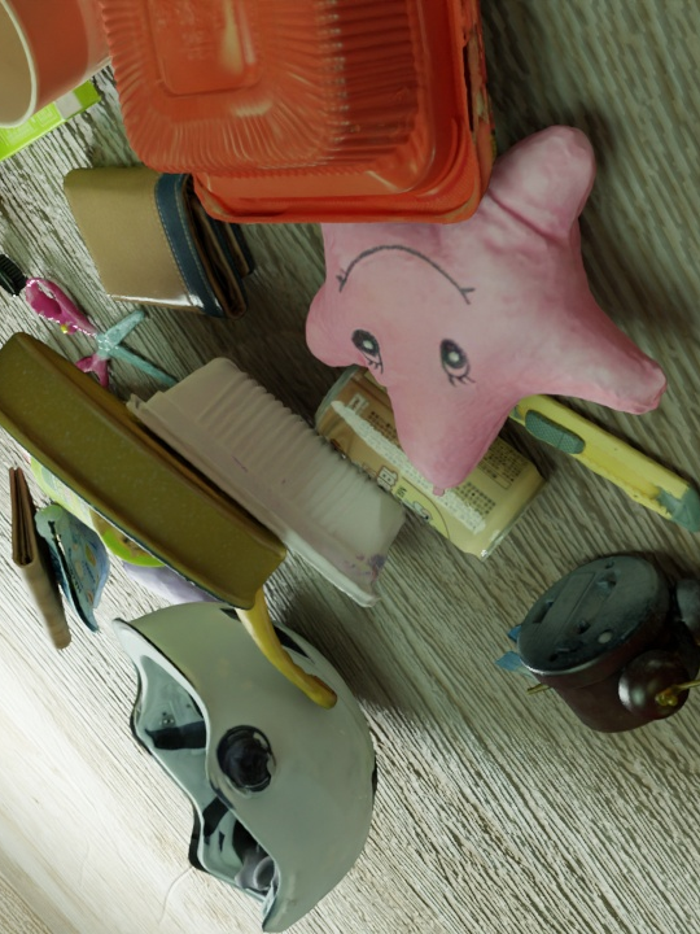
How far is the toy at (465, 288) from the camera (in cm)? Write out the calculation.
Opposite edges: (306, 344), (580, 238)
Actual size: about 13.0 cm
Apparent size = sqrt((580 - 306)^2 + (344 - 238)^2) = 294 px
Focal length: about 1190 px
Depth = focal length * actual size / apparent size = 1190 * 13.0 / 294 = 52.6 cm
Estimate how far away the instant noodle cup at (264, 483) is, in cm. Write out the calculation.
Opposite edges: (134, 400), (371, 606)
Actual size: about 18.2 cm
Apparent size = sqrt((371 - 134)^2 + (606 - 400)^2) = 314 px
Depth = focal length * actual size / apparent size = 1190 * 18.2 / 314 = 69.0 cm
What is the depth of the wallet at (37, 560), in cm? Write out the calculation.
Opposite edges: (9, 470), (62, 649)
Actual size: about 14.6 cm
Apparent size = sqrt((62 - 9)^2 + (649 - 470)^2) = 187 px
Depth = focal length * actual size / apparent size = 1190 * 14.6 / 187 = 92.9 cm
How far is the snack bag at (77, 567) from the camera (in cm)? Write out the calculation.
Opposite edges: (48, 503), (98, 630)
Actual size: about 10.8 cm
Apparent size = sqrt((98 - 48)^2 + (630 - 503)^2) = 136 px
Depth = focal length * actual size / apparent size = 1190 * 10.8 / 136 = 94.5 cm
